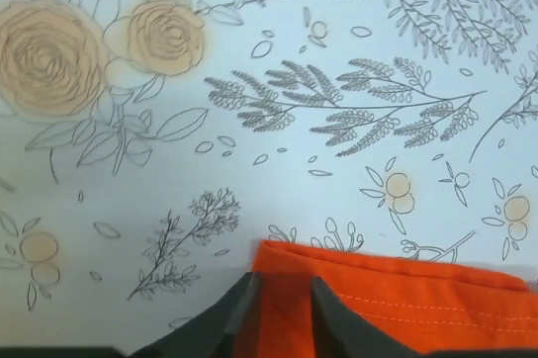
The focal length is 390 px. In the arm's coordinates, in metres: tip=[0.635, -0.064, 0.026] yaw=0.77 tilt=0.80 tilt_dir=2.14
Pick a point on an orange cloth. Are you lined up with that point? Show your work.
Orange cloth: pixel (433, 307)
Where the gripper would land if lowered vertically: (280, 280)
Offset right in the picture ≈ 0.067 m
Offset up in the picture ≈ -0.014 m
Picture right, in the arm's axes = (cos(yaw), sin(yaw)) = (cos(0.77), sin(0.77)) = (0.718, 0.696)
Picture up, in the arm's axes = (-sin(yaw), cos(yaw)) = (-0.696, 0.718)
Move = offset right × picture right + offset up × picture up = 0.067 × (0.718, 0.696) + (-0.014) × (-0.696, 0.718) = (0.058, 0.037) m
Goal = tip + move = (0.635, -0.064) + (0.058, 0.037) = (0.693, -0.027) m
Length of the move = √(0.058² + 0.037²) = 0.069 m
Lined up (within 0.02 m)? 0.069 ≥ 0.02, so no
